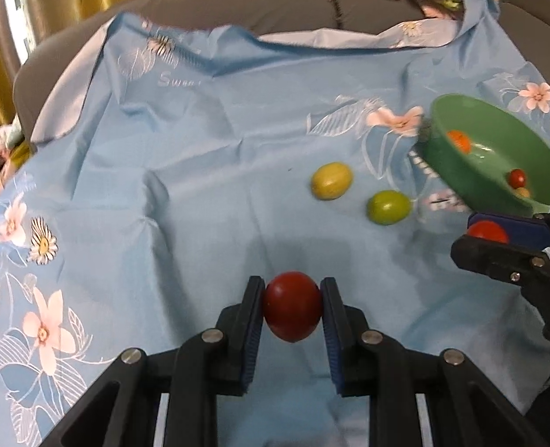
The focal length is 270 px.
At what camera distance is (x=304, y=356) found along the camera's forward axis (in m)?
0.182

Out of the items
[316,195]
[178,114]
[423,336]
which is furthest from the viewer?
[178,114]

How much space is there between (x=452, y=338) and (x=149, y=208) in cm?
27.4

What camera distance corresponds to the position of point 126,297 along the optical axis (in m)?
0.207

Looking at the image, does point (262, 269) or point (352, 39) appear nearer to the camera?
point (262, 269)

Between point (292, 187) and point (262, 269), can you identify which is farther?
point (292, 187)

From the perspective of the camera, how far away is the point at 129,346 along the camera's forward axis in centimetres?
18.4

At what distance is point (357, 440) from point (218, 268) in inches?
6.86

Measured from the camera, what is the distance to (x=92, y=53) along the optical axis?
342mm

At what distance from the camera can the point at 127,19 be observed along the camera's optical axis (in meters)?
0.338

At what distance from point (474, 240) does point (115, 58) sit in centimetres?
56.8

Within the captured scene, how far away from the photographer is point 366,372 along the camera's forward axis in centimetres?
6.6

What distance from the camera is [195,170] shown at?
0.282 meters

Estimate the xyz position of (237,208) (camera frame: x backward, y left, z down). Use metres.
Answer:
(-0.268, 0.038, -0.015)

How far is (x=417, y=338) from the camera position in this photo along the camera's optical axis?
16.6 centimetres

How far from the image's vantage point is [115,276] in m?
0.218

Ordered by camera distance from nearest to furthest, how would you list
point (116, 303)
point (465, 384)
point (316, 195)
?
point (465, 384)
point (116, 303)
point (316, 195)

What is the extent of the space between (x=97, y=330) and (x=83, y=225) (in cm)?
11.3

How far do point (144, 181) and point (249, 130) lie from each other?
0.132 meters

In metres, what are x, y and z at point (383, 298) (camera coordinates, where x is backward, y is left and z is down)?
(-0.203, -0.088, 0.062)

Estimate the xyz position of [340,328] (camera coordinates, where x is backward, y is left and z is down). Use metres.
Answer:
(-0.082, -0.021, 0.035)

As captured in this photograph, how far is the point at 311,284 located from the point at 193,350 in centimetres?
5.8

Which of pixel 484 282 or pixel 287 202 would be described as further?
pixel 287 202
